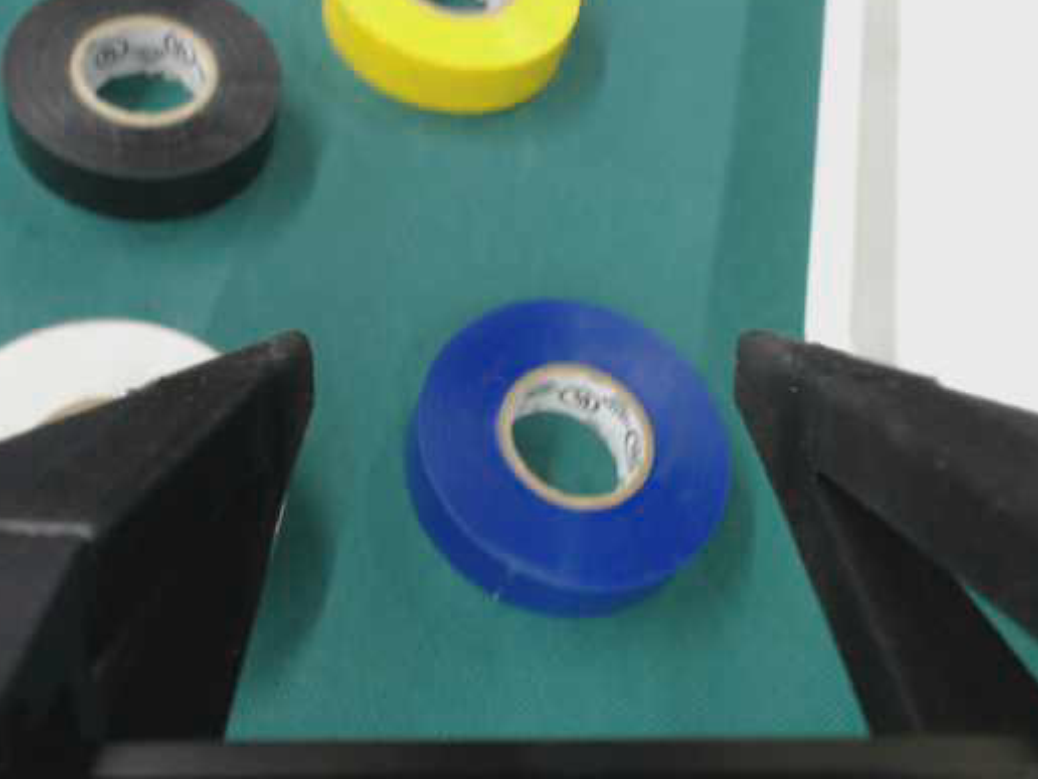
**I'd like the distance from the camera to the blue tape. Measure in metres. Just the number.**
0.292

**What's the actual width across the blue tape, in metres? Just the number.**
0.076

